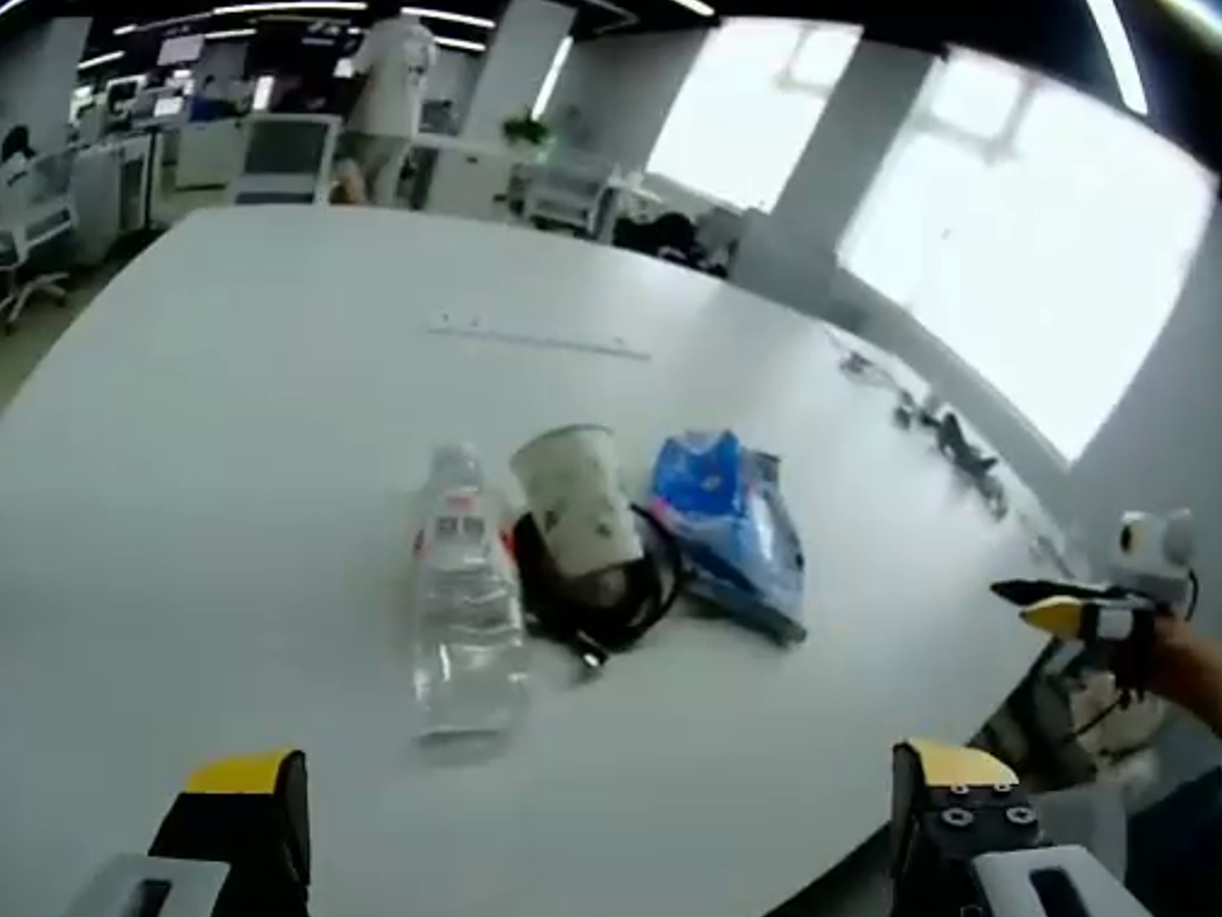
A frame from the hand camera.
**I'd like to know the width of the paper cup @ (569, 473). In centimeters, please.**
~5.3 cm

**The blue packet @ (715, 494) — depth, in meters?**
~0.393 m

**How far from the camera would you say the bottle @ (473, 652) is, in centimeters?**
~25.8 cm

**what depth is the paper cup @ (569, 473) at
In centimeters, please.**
~28.7 cm

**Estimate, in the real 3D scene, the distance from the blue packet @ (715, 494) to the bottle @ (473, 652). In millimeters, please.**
~229 mm

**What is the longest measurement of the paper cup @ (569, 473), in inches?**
~3.2 in

